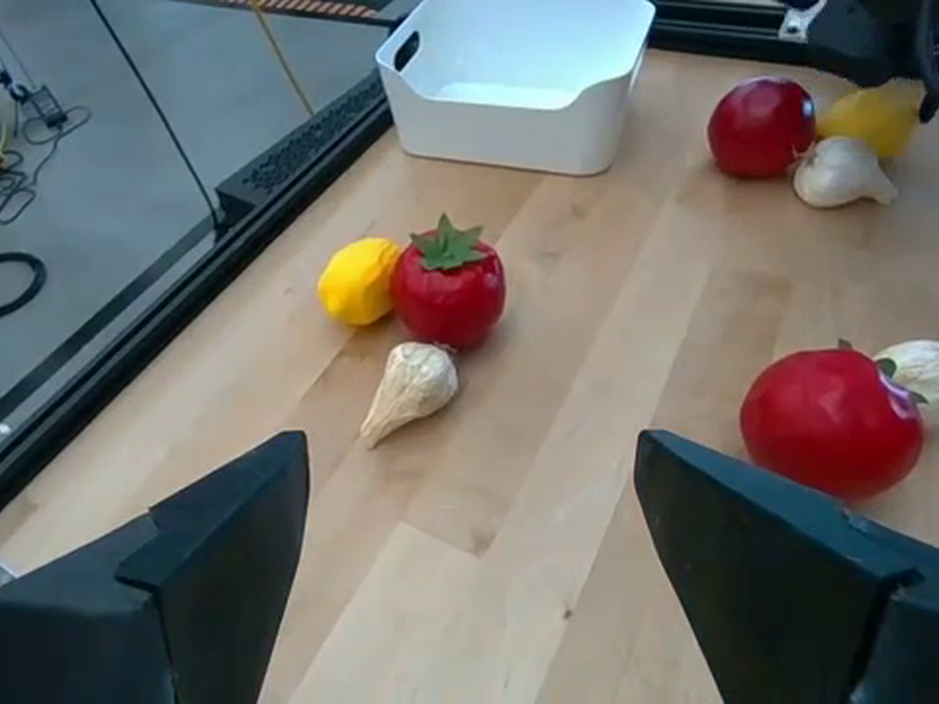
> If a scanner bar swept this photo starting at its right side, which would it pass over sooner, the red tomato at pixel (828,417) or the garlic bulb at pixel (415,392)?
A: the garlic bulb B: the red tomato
B
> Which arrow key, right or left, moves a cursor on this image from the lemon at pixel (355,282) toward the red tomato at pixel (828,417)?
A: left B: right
B
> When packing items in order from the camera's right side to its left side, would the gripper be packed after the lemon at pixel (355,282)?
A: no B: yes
A
